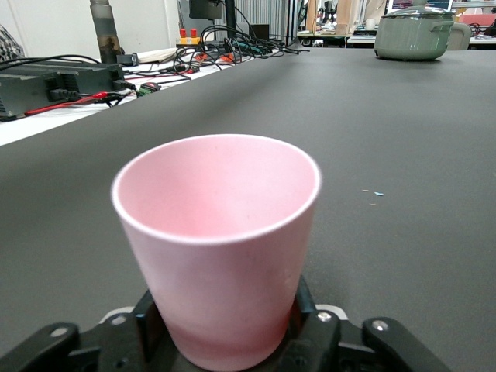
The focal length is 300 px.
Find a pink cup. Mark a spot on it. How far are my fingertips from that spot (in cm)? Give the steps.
Where the fingertips would meet: pixel (231, 302), depth: about 16.4 cm
Pink cup: pixel (214, 208), depth: about 15.1 cm
Ahead = object depth - fingertip depth = 15.1 - 16.4 = -1.3 cm
Right of the fingertips: about -0.8 cm
Down from the fingertips: about -5.2 cm
Straight-line distance = sqrt(ahead^2 + right^2 + down^2) = sqrt((-1.3)^2 + (-0.8)^2 + (-5.2)^2) = 5.4 cm
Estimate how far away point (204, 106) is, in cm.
52.3
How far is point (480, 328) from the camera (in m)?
0.141
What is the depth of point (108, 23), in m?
1.057
